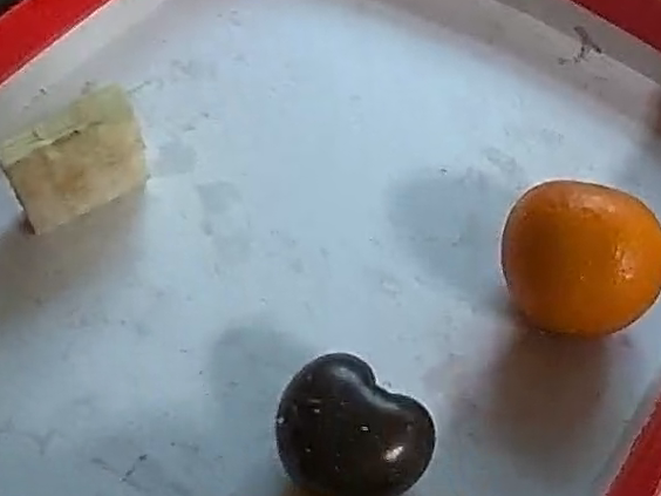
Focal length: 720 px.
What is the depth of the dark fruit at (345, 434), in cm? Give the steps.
Physical size ≈ 2.8 cm
Endpoints: (285, 389), (412, 485)
Size in the image = sqrt((412 - 285)^2 + (485 - 389)^2) = 159 px
Distance from the camera = focal length * physical size / size in the image = 720 * 2.8 / 159 = 12.7 cm
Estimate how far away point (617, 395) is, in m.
0.14
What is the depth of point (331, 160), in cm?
17.8
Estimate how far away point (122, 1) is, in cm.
20.7
